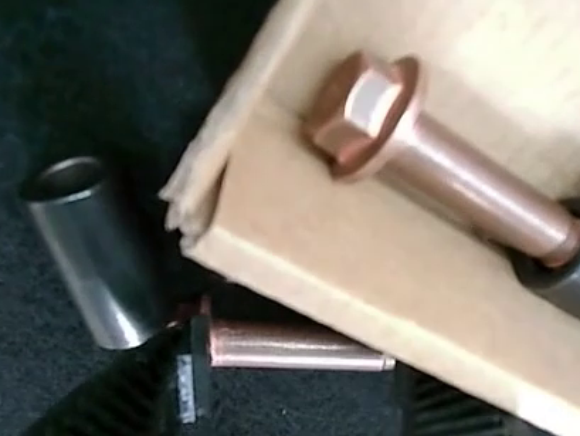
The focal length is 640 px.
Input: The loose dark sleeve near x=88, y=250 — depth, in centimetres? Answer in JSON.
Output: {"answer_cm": 12.6}
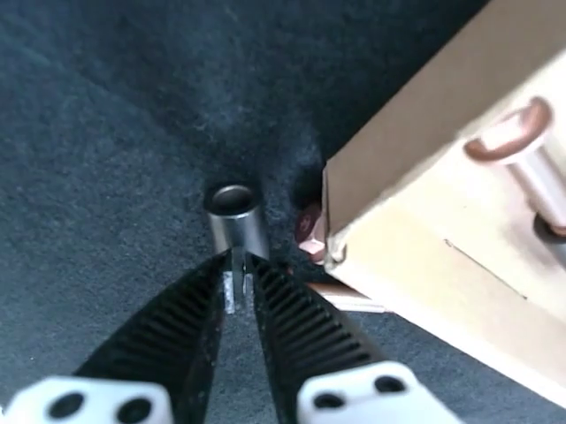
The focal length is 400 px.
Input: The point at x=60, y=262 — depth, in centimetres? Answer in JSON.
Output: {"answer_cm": 18.3}
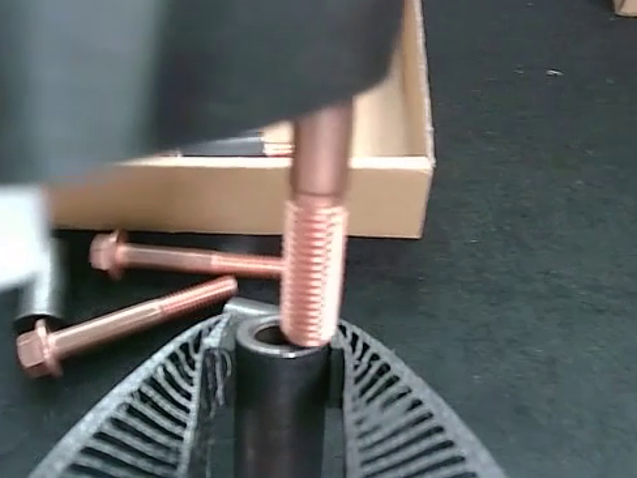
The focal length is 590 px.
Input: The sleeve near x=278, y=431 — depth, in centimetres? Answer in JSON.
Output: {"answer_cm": 11.9}
